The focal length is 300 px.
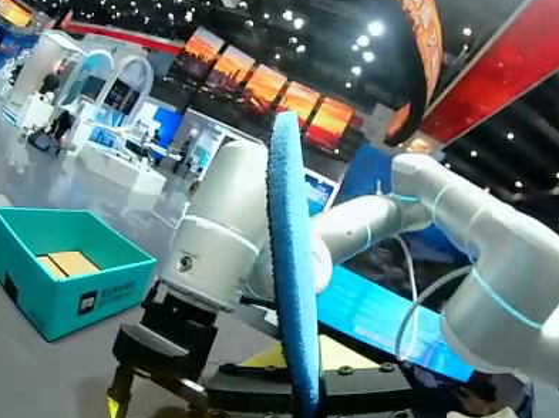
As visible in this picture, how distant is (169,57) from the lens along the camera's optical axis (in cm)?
644.2

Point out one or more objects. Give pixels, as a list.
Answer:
- insole (293,357)

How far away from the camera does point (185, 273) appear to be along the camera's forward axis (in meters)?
0.283

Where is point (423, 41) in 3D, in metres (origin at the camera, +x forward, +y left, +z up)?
(3.736, -2.089, 2.633)

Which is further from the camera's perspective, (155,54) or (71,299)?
(155,54)

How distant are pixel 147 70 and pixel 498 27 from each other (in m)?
5.755

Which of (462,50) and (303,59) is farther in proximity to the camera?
(303,59)

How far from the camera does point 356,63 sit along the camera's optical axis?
563.8cm

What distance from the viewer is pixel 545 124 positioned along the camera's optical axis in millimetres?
3822

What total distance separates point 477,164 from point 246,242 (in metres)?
7.767

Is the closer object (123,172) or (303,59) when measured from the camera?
(123,172)

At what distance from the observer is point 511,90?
3470 millimetres

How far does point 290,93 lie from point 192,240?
7.078 metres

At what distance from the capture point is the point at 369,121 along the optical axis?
6.753 m

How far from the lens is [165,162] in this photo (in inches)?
253.28

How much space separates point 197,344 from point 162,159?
672.9 cm

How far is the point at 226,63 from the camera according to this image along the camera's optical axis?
6589mm

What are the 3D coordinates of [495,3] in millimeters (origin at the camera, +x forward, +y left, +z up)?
(2651, -2844, 3010)
